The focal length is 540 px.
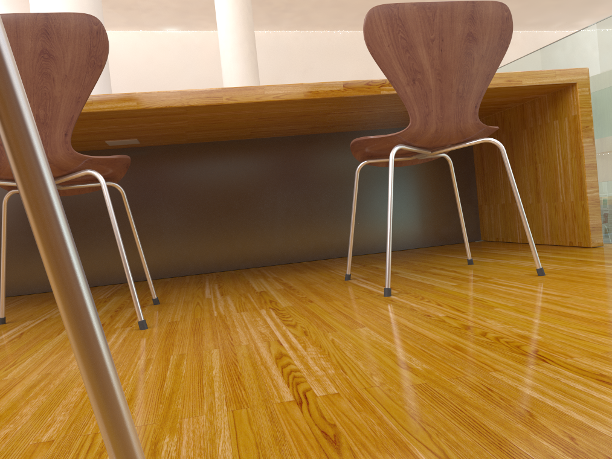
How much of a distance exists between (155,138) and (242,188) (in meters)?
0.43

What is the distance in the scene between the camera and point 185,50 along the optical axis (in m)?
7.67

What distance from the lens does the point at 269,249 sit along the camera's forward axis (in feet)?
7.67

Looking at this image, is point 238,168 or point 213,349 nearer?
point 213,349

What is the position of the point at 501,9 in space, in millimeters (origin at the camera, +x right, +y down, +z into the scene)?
(484, -545, 1327)

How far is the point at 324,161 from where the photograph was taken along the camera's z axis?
2.38 metres

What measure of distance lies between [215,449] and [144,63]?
7.81 m

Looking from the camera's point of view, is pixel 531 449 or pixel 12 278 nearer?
pixel 531 449

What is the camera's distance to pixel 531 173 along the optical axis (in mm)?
2097

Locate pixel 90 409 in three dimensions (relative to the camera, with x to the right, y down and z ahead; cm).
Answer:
(-27, 22, 67)

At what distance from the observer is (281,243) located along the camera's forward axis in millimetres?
2347

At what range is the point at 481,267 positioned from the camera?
1.60 meters

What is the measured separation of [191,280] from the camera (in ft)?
6.80

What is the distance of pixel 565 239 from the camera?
6.37 feet

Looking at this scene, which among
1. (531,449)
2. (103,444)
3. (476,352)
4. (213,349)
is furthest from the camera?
(213,349)

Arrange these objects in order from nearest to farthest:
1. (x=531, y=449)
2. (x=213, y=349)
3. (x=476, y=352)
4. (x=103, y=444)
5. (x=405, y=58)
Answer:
(x=531, y=449) → (x=103, y=444) → (x=476, y=352) → (x=213, y=349) → (x=405, y=58)

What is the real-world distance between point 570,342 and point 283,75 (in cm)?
763

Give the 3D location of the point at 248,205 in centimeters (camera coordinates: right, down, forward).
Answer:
(-25, -10, 232)

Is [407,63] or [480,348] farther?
[407,63]

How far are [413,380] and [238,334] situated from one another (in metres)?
0.45

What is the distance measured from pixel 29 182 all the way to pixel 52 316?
1.46 metres

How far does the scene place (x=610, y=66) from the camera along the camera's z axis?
1.80m

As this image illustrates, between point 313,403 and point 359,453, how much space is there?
5.6 inches
